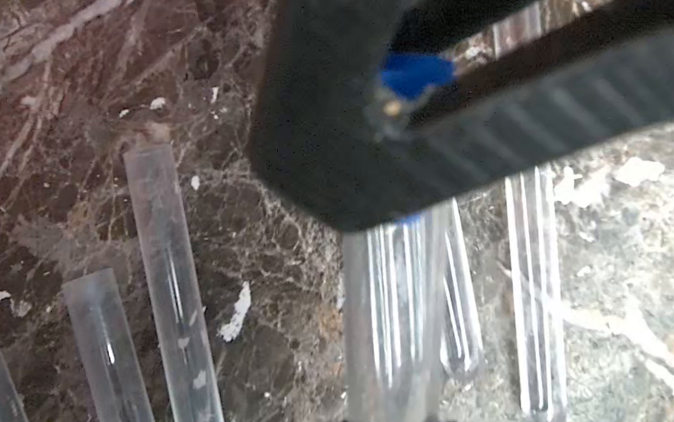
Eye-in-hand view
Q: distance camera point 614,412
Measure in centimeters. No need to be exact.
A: Around 18 centimeters
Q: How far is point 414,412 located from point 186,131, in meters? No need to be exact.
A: Around 0.13 meters
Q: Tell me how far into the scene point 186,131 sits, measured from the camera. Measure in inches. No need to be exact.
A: Around 7 inches
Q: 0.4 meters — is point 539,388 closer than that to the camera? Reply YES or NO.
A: YES
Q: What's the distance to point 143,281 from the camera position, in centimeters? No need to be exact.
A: Around 19 centimeters
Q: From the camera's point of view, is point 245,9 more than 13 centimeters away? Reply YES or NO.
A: YES
